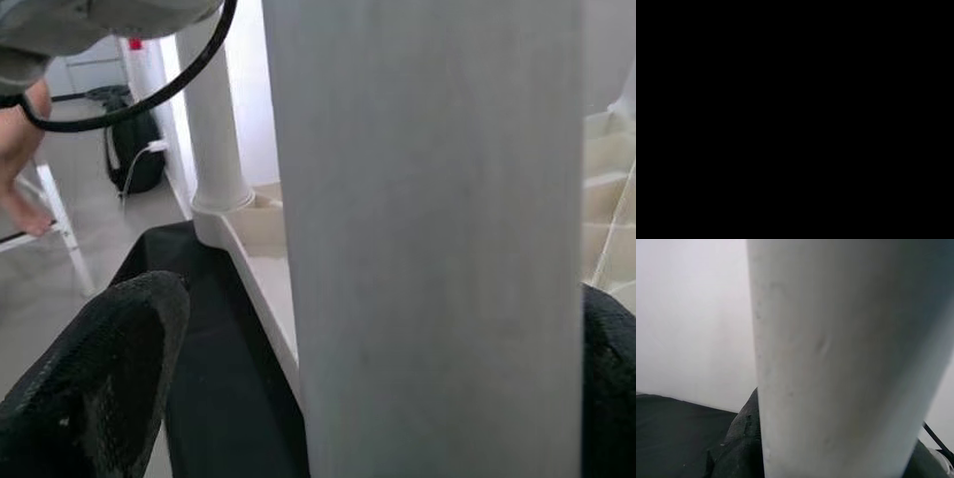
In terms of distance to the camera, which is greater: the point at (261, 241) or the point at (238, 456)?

the point at (261, 241)

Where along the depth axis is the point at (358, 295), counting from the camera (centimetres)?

5.6 centimeters

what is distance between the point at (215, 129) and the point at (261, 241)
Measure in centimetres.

9.7 centimeters

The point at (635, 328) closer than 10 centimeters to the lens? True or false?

true

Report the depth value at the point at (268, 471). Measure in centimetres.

23.0 centimeters

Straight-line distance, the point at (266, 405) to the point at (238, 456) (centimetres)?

3.3 centimeters

